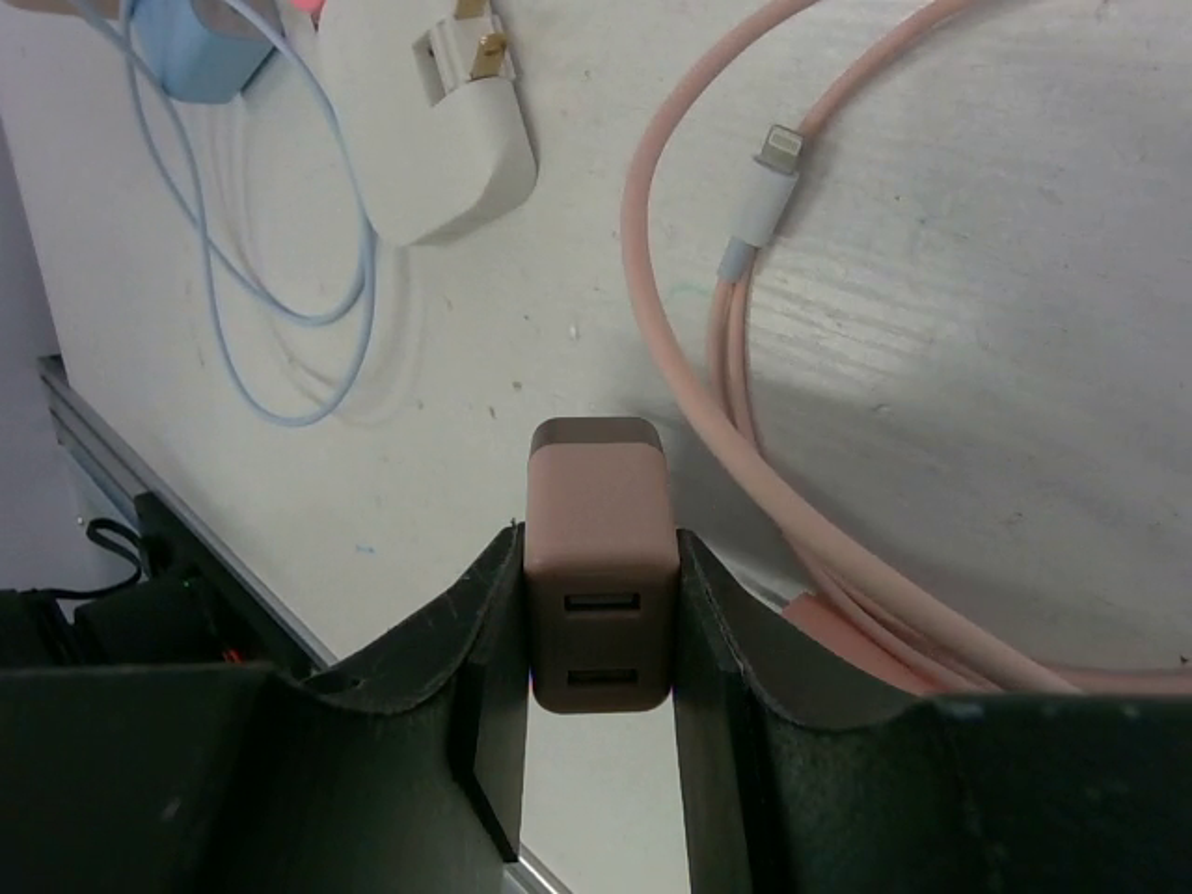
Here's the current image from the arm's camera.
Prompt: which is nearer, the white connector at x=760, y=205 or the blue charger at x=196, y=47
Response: The white connector, it seems.

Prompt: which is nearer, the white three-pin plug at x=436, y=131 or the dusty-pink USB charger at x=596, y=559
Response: The dusty-pink USB charger, it seems.

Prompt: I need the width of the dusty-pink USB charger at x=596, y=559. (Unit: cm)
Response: Somewhere near 2.5 cm.

